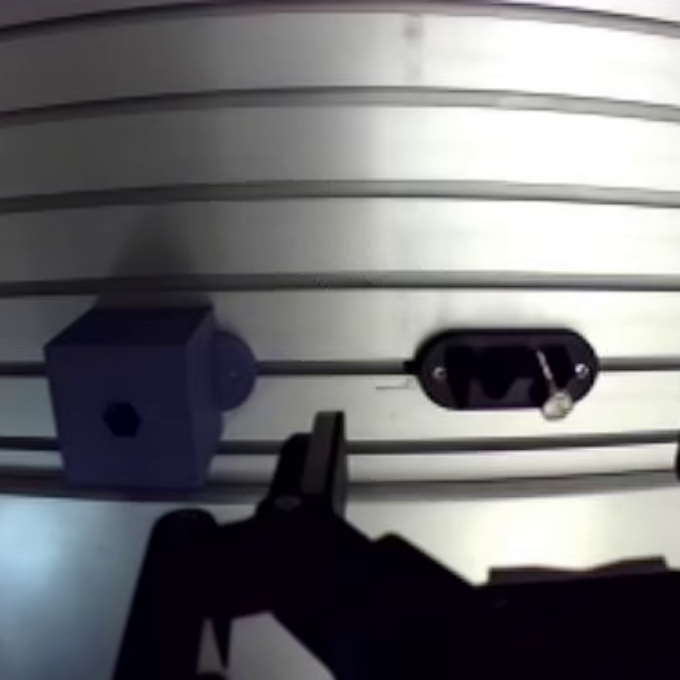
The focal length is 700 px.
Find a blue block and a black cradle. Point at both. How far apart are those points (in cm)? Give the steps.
Blue block: at (163, 389), depth ≈ 31.3 cm
Black cradle: at (463, 369), depth ≈ 38.1 cm
Gap in the image plane ≈ 14.6 cm
Depth gap = 38.1 - 31.3 = 6.8 cm
Distance = sqrt(gap in the image plane^2 + depth gap^2) = sqrt(14.6^2 + 6.8^2) = 16.1 cm
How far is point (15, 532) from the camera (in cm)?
40.1
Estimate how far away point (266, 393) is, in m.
0.392
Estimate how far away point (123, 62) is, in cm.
32.8
